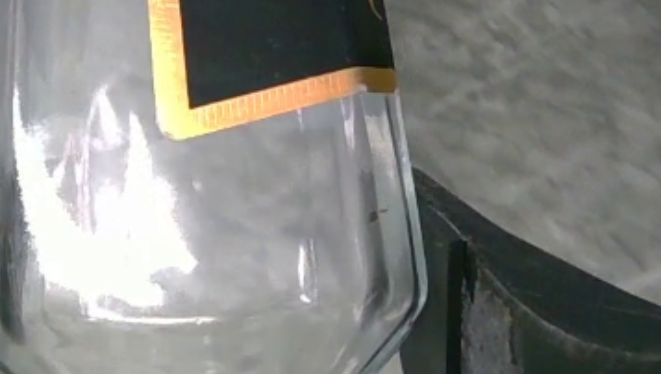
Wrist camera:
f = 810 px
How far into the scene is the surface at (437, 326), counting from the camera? 12.1 cm, roughly.
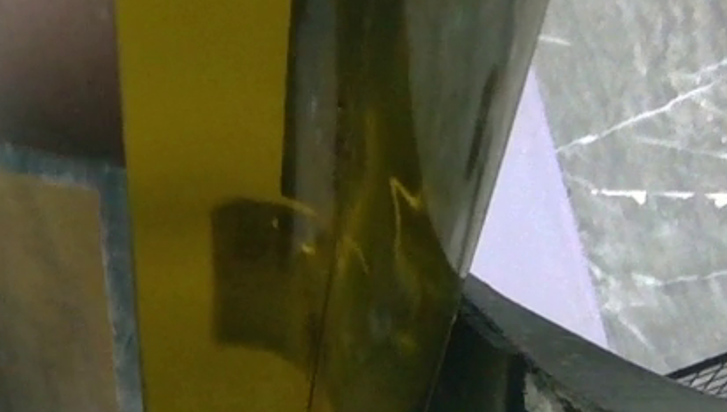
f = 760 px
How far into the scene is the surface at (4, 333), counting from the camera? 6.6 cm, roughly.
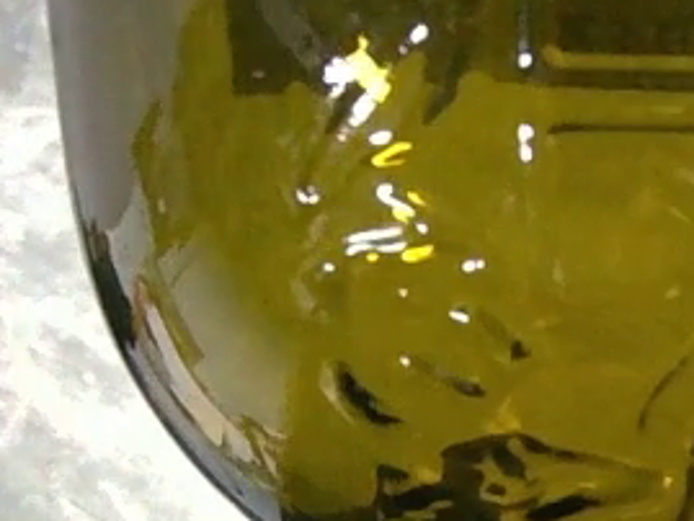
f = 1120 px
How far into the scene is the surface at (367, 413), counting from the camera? 7.9 cm, roughly.
